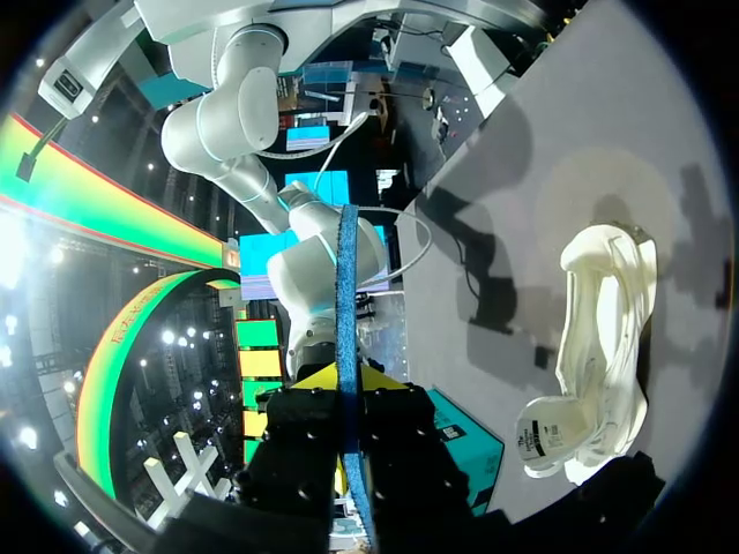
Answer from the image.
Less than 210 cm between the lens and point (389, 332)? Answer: no
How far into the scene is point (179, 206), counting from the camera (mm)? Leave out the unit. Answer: 4242
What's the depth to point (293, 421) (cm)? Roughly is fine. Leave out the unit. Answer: 7
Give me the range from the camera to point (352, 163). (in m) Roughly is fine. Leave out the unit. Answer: 2.46
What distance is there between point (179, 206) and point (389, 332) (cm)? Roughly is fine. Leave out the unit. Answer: 526
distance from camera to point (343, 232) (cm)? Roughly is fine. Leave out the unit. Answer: 10
